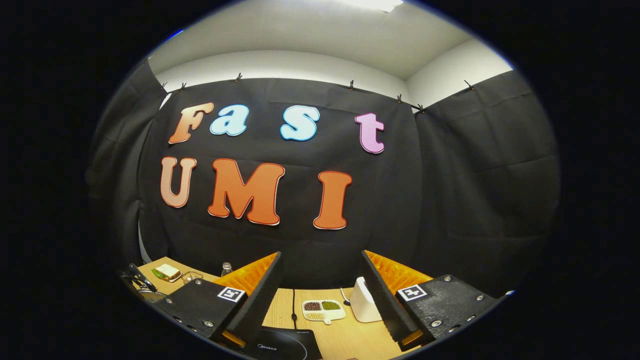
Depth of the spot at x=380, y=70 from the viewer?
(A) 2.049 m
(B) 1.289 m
(B) 1.289 m
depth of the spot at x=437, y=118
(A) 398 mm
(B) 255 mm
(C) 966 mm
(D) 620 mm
(D) 620 mm
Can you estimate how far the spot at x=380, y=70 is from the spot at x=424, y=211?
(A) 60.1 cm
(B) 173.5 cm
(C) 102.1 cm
(B) 173.5 cm
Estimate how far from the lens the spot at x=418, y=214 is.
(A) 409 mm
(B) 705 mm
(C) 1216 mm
(B) 705 mm
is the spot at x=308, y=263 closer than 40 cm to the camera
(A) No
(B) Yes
(A) No
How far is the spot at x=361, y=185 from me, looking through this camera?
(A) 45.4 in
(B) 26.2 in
(B) 26.2 in
